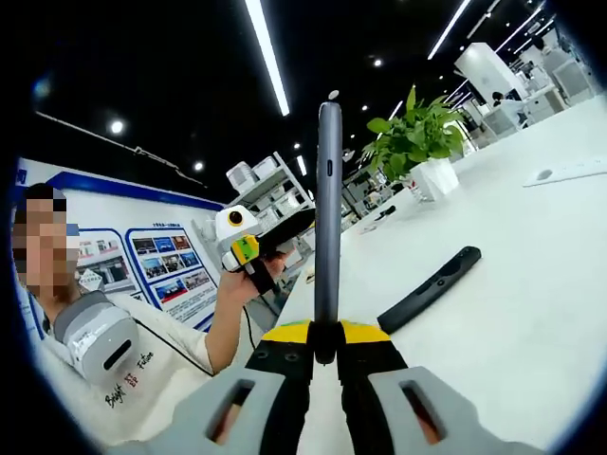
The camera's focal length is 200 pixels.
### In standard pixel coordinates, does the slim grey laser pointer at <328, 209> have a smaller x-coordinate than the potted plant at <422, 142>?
Yes.

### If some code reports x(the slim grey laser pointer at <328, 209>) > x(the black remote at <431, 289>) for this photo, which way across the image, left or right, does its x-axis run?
Left.

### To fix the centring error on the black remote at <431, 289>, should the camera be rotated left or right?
Right.

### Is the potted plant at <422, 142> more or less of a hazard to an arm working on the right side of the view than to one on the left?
More.

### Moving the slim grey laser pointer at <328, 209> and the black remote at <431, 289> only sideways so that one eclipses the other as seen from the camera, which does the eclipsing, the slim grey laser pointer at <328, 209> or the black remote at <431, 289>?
The slim grey laser pointer.

